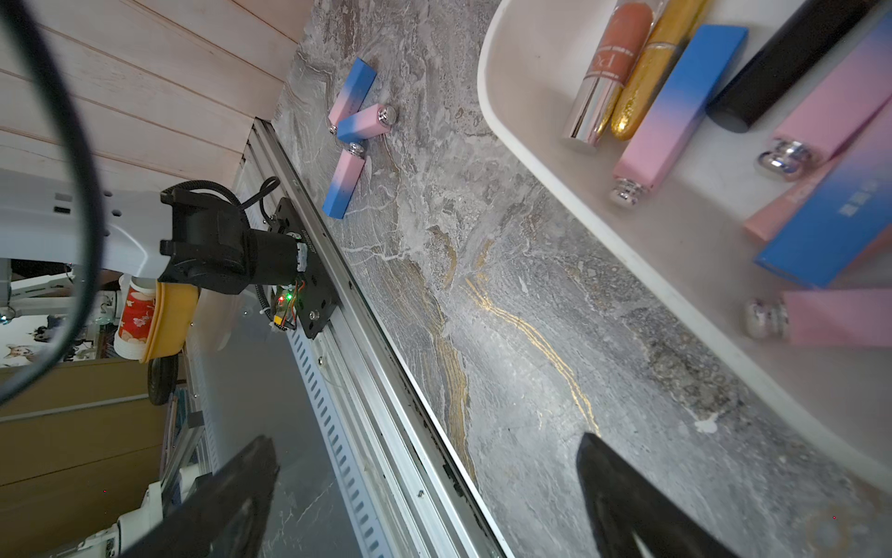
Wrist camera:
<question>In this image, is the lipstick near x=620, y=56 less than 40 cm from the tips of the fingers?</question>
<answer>yes</answer>
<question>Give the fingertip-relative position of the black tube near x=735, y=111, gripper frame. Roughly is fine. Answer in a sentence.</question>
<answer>The fingertips need to go 14 cm to the right, 9 cm up and 9 cm forward.</answer>
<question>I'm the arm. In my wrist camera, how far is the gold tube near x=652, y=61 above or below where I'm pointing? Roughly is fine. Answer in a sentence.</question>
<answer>You need 11 cm up.</answer>
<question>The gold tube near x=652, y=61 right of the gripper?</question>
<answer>yes</answer>
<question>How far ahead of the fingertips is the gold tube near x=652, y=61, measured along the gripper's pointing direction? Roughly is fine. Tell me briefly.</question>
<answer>Close to 13 cm.</answer>
